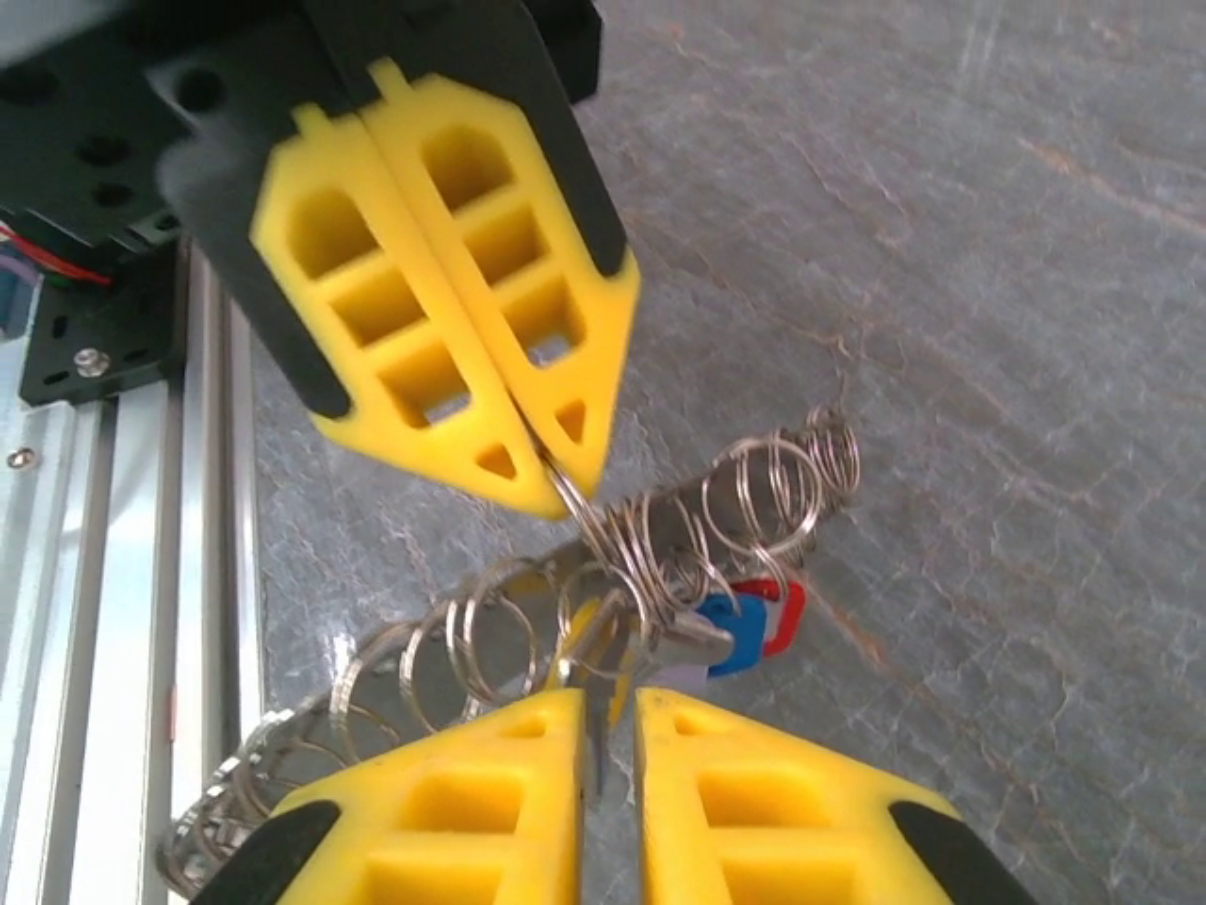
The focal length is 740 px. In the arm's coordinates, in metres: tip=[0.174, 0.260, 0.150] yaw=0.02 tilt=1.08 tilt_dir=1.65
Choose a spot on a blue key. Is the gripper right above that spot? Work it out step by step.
Blue key: at (737, 636)
Going straight down, the gripper lands at: (663, 860)
Offset right in the picture ≈ 0.021 m
Offset up in the picture ≈ 0.031 m
Picture right, in the arm's axes = (cos(yaw), sin(yaw)) = (cos(0.02), sin(0.02)) = (1.000, 0.020)
Picture up, in the arm's axes = (-sin(yaw), cos(yaw)) = (-0.020, 1.000)
Move = offset right · picture right + offset up · picture up = 0.021 · (1.000, 0.020) + 0.031 · (-0.020, 1.000) = (0.020, 0.031) m
Target = tip + move = (0.174, 0.260) + (0.020, 0.031) = (0.194, 0.291) m
Length of the move = √(0.020² + 0.031²) = 0.037 m
Lined up (within 0.02 m)? 0.037 ≥ 0.02, so no
